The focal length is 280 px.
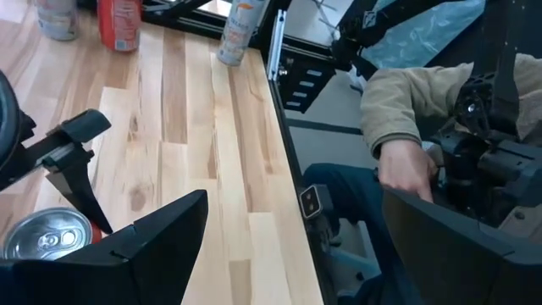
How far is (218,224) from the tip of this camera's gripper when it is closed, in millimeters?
310

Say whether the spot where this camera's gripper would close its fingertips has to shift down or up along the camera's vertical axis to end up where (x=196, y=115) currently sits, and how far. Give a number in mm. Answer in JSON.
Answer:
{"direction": "up", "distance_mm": 89}

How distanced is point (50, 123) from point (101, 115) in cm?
22.3

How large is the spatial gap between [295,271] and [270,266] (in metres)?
0.041

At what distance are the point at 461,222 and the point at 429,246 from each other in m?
0.011

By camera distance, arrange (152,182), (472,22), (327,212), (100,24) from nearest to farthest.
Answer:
(152,182) < (327,212) < (100,24) < (472,22)

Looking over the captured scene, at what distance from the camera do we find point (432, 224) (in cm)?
7.8

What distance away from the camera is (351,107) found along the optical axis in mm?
2347

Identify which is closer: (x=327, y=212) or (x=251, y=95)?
(x=327, y=212)

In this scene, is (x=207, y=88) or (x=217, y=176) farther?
(x=207, y=88)

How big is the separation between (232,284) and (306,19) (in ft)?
10.279

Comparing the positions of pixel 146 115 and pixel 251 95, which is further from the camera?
pixel 251 95

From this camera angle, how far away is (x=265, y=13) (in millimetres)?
625

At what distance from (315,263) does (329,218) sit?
7.3cm

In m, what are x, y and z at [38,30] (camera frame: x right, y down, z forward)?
(-0.390, -0.207, 0.453)

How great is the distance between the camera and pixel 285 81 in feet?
2.566

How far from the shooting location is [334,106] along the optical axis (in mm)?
2252

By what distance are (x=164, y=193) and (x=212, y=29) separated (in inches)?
16.45

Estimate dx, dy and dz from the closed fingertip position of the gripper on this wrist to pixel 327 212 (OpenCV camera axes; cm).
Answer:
(7.5, 7.0, 31.7)

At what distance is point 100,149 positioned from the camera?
386mm

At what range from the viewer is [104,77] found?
17.90 inches

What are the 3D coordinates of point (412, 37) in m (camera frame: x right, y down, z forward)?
(1.051, -0.879, 2.039)

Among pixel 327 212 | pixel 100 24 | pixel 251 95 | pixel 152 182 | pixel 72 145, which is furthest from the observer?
pixel 251 95

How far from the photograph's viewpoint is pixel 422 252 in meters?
0.083

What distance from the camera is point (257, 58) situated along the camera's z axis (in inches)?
26.05

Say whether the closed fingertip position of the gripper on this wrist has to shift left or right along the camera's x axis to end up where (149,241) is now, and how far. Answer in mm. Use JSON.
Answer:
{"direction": "left", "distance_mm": 40}

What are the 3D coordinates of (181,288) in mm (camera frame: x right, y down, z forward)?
(-28, 41, 84)
